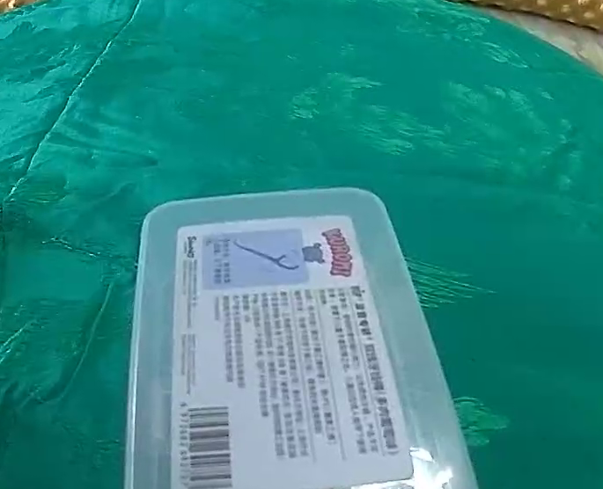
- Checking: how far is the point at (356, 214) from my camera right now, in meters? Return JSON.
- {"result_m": 0.128}
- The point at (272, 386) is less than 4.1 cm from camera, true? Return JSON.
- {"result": false}
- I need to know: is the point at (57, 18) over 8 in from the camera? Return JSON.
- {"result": true}
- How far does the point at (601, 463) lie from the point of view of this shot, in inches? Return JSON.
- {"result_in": 4.4}
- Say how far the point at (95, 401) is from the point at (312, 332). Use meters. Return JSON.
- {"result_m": 0.061}
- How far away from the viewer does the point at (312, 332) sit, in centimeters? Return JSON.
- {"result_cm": 10.1}
